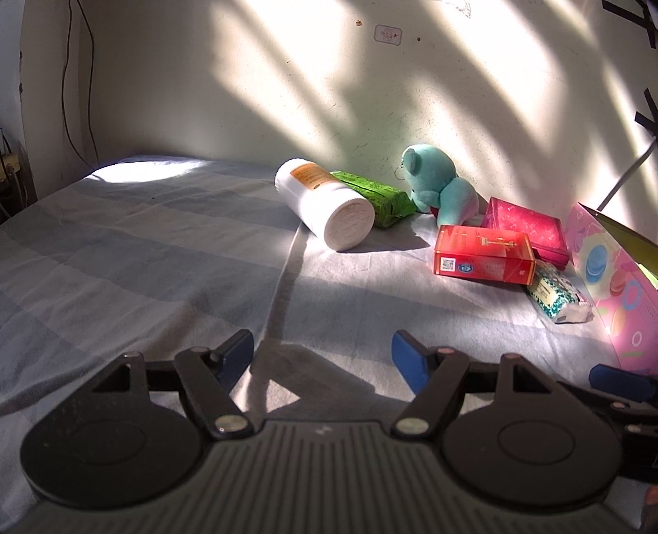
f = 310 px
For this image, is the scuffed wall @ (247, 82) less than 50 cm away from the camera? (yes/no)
yes
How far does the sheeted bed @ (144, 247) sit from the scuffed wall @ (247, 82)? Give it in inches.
11.2
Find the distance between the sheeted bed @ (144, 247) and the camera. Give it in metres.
0.233
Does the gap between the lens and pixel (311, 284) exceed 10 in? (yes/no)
no
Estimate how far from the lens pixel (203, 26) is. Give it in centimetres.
32.6
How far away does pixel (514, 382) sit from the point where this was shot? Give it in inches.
3.0
